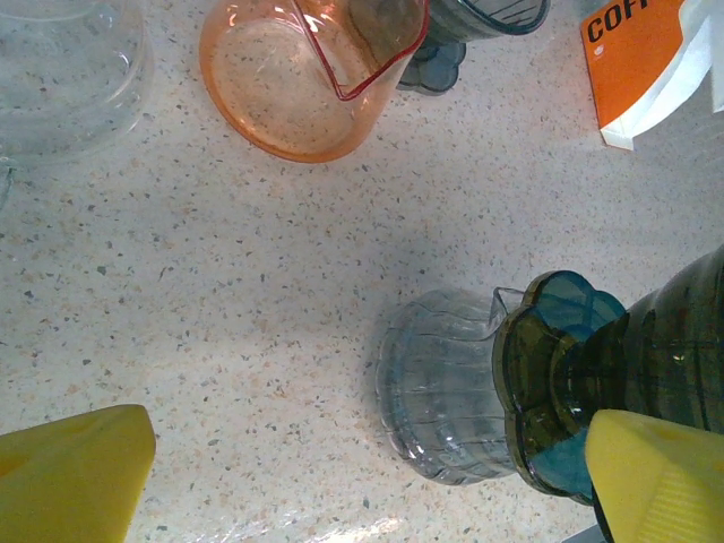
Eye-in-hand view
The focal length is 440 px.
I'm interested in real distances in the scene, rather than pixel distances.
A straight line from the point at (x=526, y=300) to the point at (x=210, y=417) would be 15.1 centimeters long.
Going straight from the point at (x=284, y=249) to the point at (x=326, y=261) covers 2.5 centimeters.
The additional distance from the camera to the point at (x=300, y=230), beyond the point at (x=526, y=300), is 6.4 centimeters.
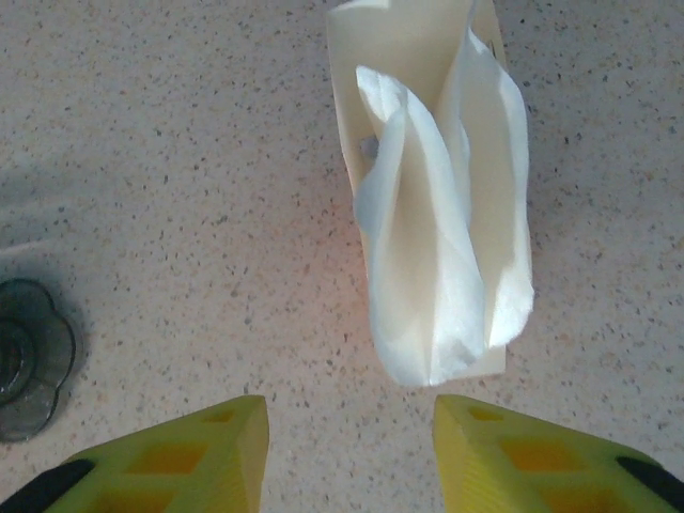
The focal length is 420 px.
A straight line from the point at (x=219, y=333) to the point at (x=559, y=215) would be 19.3 centimeters long.
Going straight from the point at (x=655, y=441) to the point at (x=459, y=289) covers 14.2 centimeters.
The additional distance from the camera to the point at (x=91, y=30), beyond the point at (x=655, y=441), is 9.1 centimeters.
